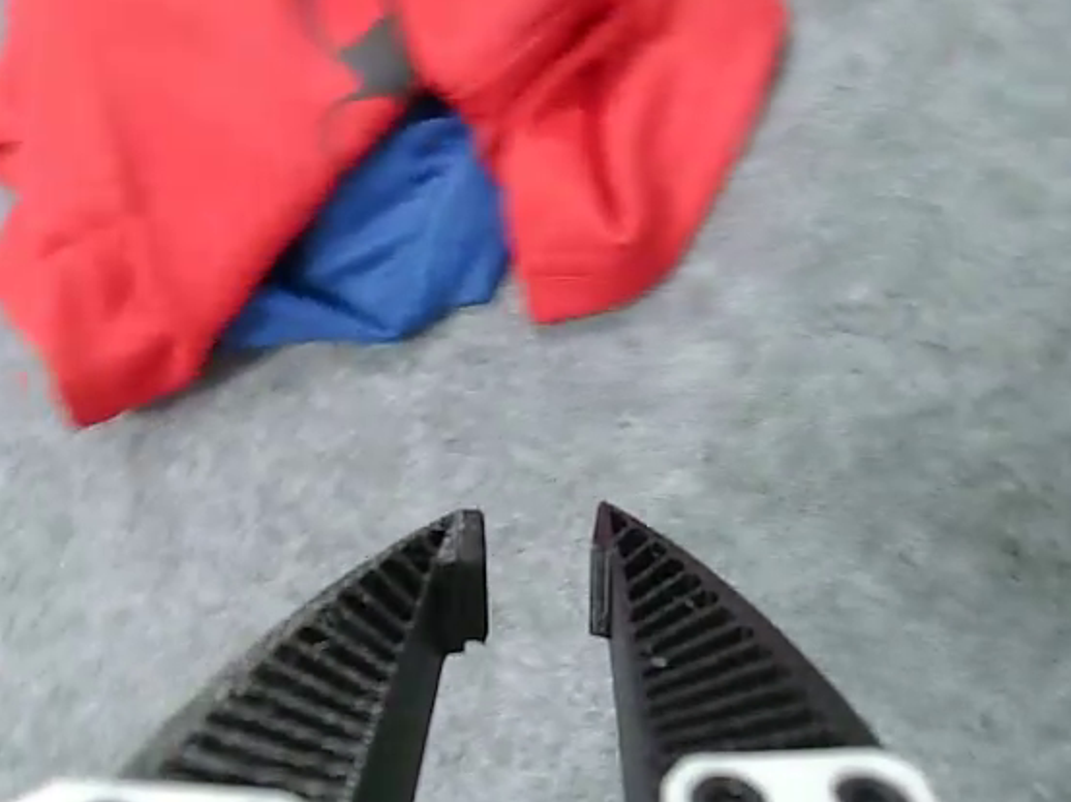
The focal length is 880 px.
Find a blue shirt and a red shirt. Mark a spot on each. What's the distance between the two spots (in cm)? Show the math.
Blue shirt: at (390, 246), depth ≈ 21.9 cm
Red shirt: at (167, 121), depth ≈ 20.9 cm
Difference across the image ≈ 5.8 cm
Depth difference = 21.9 - 20.9 = 1.0 cm
Distance = √(difference across the image² + depth difference²) = √(5.8² + 1.0²) = 5.9 cm
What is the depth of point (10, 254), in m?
0.224
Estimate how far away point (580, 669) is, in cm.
21.3
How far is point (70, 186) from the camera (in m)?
0.212
